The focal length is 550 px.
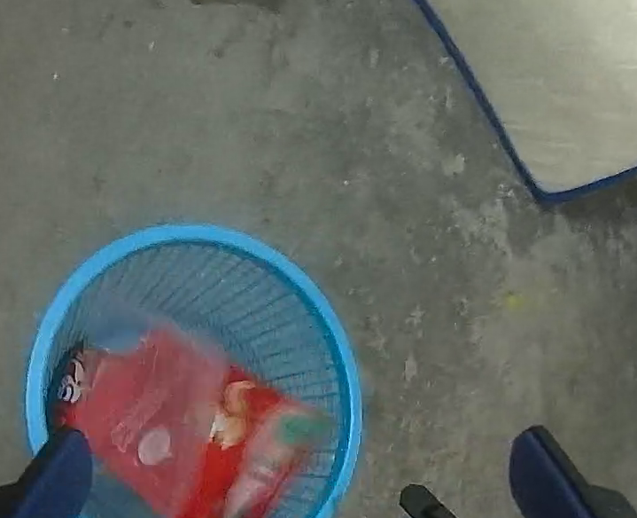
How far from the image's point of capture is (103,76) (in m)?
0.60

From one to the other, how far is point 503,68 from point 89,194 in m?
0.84

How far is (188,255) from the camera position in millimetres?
436

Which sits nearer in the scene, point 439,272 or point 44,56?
point 44,56

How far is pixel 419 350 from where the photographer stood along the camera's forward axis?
2.570 ft

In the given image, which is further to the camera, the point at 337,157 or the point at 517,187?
the point at 517,187

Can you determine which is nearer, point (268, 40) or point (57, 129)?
point (57, 129)

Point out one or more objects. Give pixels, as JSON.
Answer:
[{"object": "red wrapper", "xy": [240, 455]}, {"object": "clear plastic container", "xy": [153, 402]}, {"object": "round blue mesh basket", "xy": [196, 258]}]

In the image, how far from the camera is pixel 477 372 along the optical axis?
84.7 cm

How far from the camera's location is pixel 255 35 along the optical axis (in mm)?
767

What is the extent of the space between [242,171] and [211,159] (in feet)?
0.15

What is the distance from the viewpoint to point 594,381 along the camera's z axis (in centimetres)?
109.0

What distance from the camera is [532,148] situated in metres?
1.06

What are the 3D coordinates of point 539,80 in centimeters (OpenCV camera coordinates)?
(43.7, -35.5, 98.0)

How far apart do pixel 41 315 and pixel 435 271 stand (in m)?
0.58

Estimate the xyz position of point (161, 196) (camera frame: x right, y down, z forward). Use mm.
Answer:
(-180, -73, 608)

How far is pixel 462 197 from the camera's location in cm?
94.7

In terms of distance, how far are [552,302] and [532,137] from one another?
33.9cm
